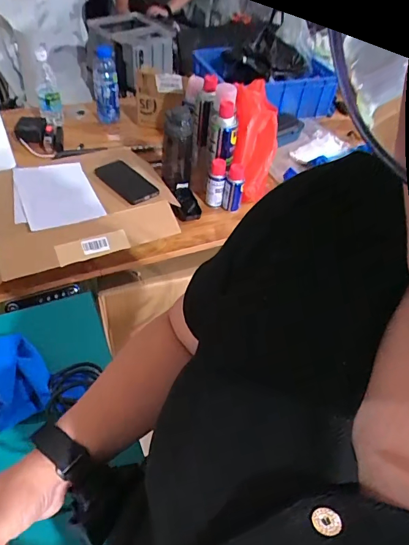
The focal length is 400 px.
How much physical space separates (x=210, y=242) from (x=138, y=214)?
193mm

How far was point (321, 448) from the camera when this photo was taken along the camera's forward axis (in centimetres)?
34.9

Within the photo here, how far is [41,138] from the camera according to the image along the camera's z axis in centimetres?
106.3

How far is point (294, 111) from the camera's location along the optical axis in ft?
4.104

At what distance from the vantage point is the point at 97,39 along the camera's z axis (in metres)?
1.823

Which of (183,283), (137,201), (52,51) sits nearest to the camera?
(137,201)

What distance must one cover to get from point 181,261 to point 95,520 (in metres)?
0.702

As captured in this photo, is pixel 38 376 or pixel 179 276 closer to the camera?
pixel 38 376

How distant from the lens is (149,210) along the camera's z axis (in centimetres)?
87.5

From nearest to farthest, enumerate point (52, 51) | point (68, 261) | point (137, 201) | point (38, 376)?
point (38, 376), point (68, 261), point (137, 201), point (52, 51)

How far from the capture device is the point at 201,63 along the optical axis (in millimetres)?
1230

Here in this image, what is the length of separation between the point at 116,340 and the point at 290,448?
2.390 feet

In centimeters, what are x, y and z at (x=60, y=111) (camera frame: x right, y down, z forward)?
(-40.1, -45.1, 112.7)

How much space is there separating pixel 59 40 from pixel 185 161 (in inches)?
44.94

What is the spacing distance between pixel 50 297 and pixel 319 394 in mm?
650

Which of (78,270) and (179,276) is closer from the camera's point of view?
(78,270)

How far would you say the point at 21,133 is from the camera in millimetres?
1042

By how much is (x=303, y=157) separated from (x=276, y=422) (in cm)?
96.5

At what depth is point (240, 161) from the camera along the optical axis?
38.05 inches

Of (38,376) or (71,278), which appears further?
(71,278)

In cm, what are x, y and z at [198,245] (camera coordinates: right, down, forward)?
(-1.4, -6.4, 94.8)

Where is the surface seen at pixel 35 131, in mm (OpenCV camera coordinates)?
(-444, -370, 1058)

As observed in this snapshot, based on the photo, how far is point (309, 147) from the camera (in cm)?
118.6
